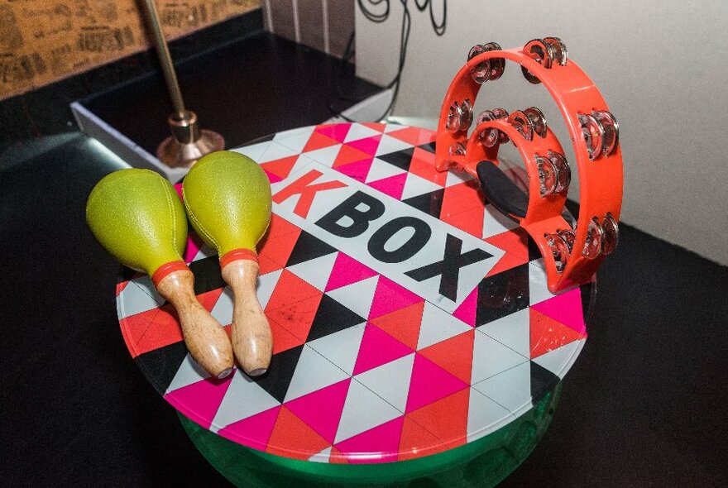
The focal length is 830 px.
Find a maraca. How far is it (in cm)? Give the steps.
Position in the image: (235, 241)
Endpoints: (218, 152), (258, 374)
Apparent span = √((258 - 218)² + (374 - 152)²) = 226 px
Real span ≈ 17.7 cm
Depth = focal length × real span / apparent span = 830 × 17.7 / 226 = 65.0 cm
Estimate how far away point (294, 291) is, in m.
0.671
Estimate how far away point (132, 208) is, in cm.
64.0
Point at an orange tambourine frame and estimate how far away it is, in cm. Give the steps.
Position in the image: (540, 156)
Endpoints: (483, 47), (597, 265)
Apparent span = √((597 - 483)² + (265 - 47)²) = 246 px
Real span ≈ 19.8 cm
Depth = focal length × real span / apparent span = 830 × 19.8 / 246 = 66.8 cm
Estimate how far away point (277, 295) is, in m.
0.667
